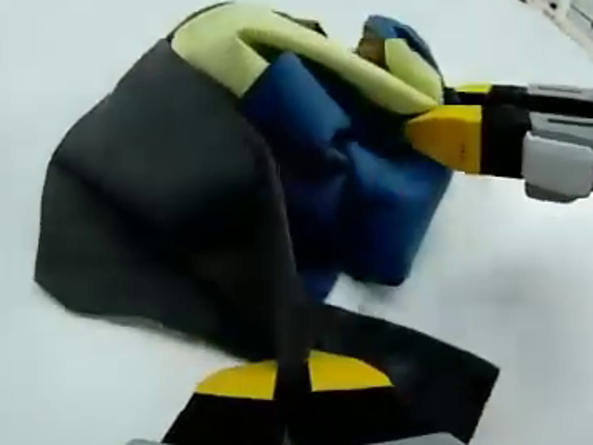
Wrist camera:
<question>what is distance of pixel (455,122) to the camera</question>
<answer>126 mm</answer>
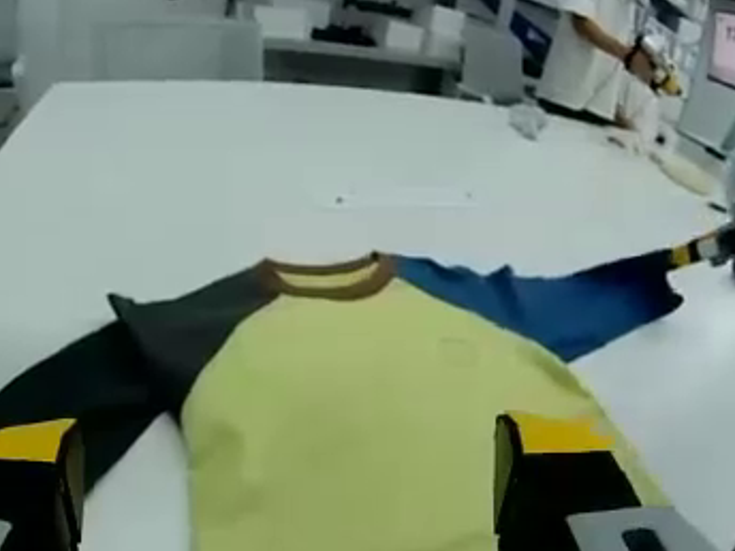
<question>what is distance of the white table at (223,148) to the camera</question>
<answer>631 mm</answer>
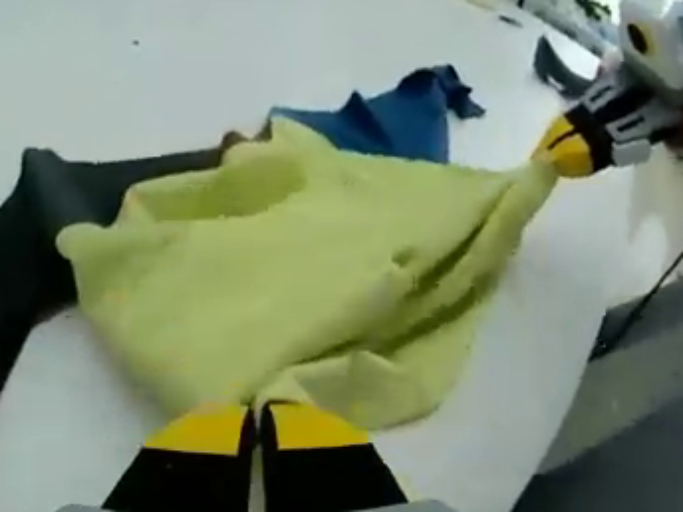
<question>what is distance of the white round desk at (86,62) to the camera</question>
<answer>376 mm</answer>
